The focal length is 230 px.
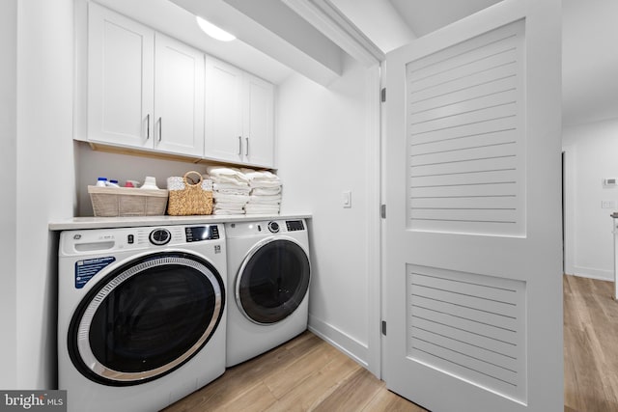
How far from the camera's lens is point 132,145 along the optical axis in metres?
1.54

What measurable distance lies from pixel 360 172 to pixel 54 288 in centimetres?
165

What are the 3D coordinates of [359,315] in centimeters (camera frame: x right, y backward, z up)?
(34, -156, -74)

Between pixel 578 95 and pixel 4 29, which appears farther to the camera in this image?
pixel 578 95

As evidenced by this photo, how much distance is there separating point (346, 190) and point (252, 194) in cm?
86

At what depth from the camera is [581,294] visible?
108 inches

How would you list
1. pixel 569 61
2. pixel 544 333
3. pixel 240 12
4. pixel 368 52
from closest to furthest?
pixel 544 333 < pixel 240 12 < pixel 368 52 < pixel 569 61

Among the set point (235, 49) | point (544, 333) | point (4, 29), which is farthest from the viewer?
point (235, 49)

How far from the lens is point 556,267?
88 cm

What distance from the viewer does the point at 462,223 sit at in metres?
1.08

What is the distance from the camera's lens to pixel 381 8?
1.38 meters

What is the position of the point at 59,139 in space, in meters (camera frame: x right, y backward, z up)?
(-1.21, -1.12, 0.32)

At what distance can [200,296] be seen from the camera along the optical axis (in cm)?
125

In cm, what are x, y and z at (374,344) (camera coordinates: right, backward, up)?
(40, -142, -85)

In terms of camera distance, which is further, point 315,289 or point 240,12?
point 315,289

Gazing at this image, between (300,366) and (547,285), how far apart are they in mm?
1343

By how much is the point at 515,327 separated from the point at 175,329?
1.55 m

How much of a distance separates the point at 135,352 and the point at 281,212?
1.42 meters

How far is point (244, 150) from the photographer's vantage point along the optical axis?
2.05 metres

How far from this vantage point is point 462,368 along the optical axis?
1082mm

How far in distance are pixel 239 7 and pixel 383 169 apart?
1.11 meters

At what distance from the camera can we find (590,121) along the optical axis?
3.47 m
